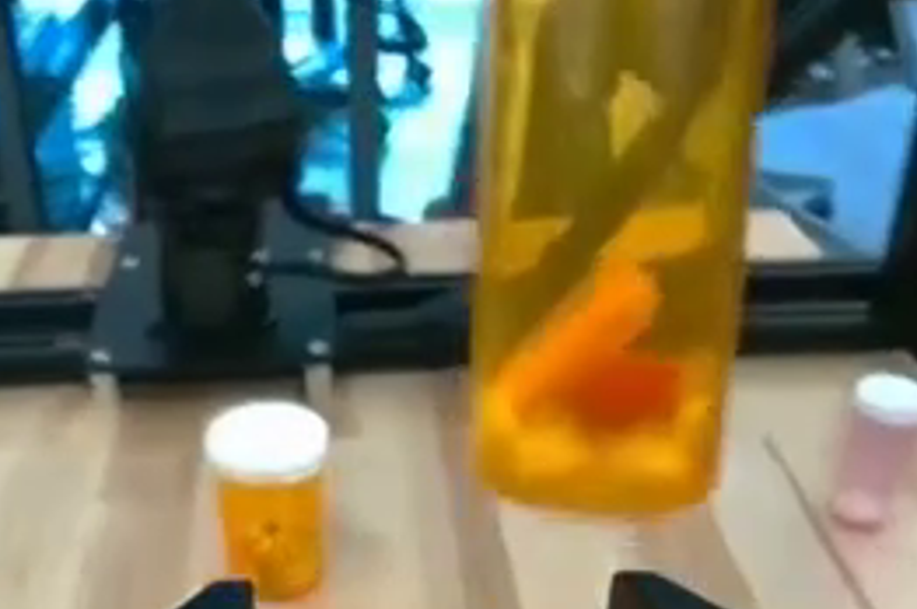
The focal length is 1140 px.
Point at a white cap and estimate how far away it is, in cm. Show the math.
Pixel: (264, 439)
Endpoints: (204, 442), (327, 442)
Apparent span = 327 − 204 = 123 px
Physical span ≈ 4.6 cm
Depth = focal length × physical span / apparent span = 1140 × 4.6 / 123 = 42.6 cm
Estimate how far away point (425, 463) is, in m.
0.517
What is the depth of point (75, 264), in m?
0.697
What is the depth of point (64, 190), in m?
2.238
